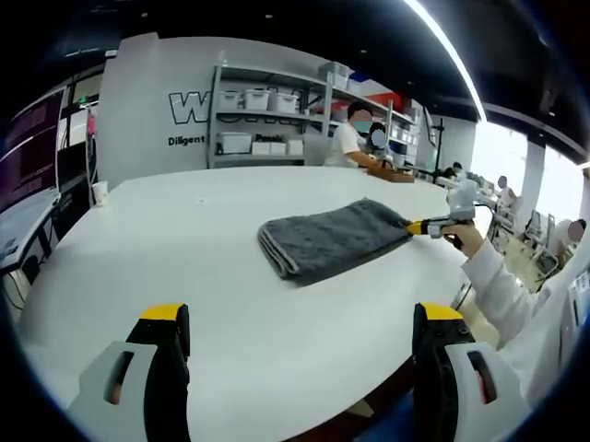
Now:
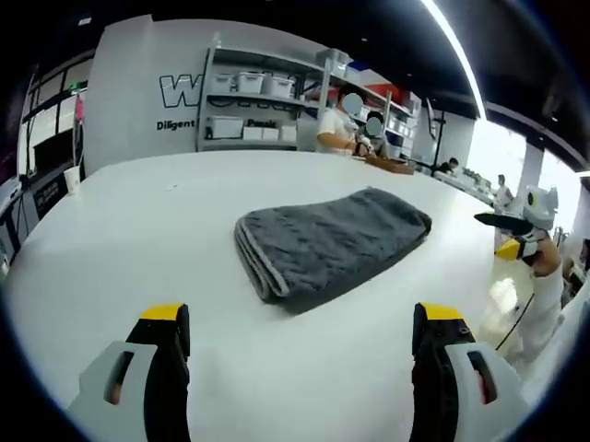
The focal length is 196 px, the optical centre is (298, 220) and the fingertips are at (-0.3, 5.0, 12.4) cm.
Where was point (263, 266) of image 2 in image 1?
[281, 256]
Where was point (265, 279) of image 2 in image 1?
[283, 264]
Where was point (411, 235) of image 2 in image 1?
[394, 235]
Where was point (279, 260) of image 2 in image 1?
[291, 252]
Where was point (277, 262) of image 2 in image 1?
[290, 253]
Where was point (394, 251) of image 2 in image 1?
[377, 246]
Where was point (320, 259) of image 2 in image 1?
[319, 250]
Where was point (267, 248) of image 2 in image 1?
[283, 244]
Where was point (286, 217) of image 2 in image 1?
[295, 224]
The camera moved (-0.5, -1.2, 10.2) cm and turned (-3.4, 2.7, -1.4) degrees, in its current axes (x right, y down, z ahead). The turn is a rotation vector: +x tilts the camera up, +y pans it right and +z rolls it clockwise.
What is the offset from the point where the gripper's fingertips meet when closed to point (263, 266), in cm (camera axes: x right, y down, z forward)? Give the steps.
Same point in image 1: (281, 256)
Lens distortion: too large to triangulate
Depth ≈ 19.9 cm
Right of the camera ≈ -3.7 cm
Down from the camera ≈ 4.8 cm
Offset = (right, down, depth) − fingertips = (-3.7, 4.8, 19.9) − (-0.3, 5.0, 12.4) = (-3.4, -0.2, 7.5) cm
Between the fingers? no
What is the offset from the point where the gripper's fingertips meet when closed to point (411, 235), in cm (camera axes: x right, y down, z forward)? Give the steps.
Same point in image 1: (394, 235)
Lens distortion: too large to triangulate
Depth ≈ 29.6 cm
Right of the camera ≈ 19.5 cm
Down from the camera ≈ 2.5 cm
Offset = (right, down, depth) − fingertips = (19.5, 2.5, 29.6) − (-0.3, 5.0, 12.4) = (19.8, -2.5, 17.2) cm
Between the fingers? no
